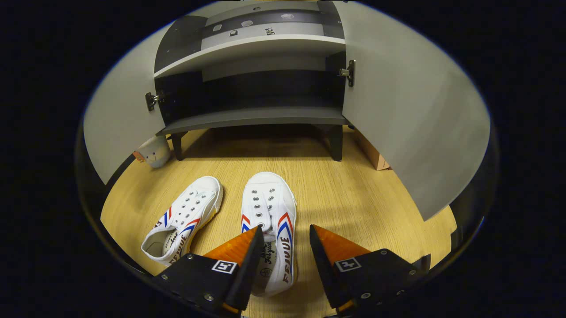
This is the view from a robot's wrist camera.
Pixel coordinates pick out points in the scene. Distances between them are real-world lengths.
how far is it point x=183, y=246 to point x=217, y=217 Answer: 9 cm.
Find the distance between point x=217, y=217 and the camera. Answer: 20 cm.
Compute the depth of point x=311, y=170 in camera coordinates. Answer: 28 cm.
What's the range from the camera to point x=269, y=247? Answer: 13 cm.
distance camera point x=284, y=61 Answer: 37 cm.
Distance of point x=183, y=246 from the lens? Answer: 11 cm.
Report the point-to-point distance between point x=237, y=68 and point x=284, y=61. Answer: 17 cm.
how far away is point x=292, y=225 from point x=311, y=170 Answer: 15 cm.
